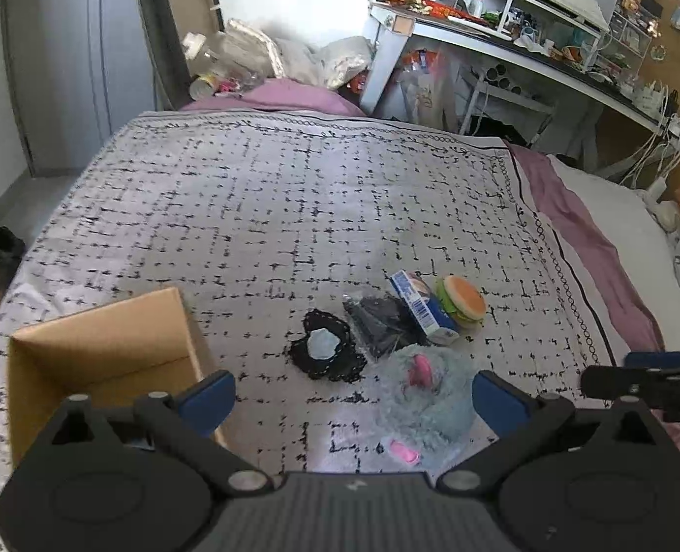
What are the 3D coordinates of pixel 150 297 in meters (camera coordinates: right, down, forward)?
(-0.135, 0.015, 0.237)

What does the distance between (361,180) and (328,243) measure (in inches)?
5.89

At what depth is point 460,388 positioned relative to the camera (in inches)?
9.64

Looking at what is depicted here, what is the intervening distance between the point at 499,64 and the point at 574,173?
429mm

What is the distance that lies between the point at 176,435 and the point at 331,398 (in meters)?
0.24

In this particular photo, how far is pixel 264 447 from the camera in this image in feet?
0.87

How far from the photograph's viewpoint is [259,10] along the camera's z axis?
0.88 m

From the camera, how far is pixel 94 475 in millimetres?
50

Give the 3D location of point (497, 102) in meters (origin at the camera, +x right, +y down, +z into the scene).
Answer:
(0.542, -0.613, 1.095)

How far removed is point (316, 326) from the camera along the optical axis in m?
0.32

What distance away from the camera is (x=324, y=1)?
0.87 metres

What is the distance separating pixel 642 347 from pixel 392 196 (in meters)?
0.41

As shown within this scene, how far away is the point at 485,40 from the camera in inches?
23.22

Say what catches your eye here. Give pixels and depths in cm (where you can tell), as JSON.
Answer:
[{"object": "cluttered desk", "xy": [532, 51]}, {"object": "dark crumpled bag", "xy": [380, 324], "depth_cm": 31.4}, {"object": "bed", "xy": [271, 194], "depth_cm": 48.8}, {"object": "open cardboard box", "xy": [104, 346], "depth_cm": 24.3}, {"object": "fluffy grey-blue plush", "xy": [426, 395], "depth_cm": 24.6}]

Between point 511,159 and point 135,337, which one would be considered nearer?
point 135,337

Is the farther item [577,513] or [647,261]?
[647,261]

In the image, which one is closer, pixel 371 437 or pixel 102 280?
pixel 371 437

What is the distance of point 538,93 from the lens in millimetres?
967
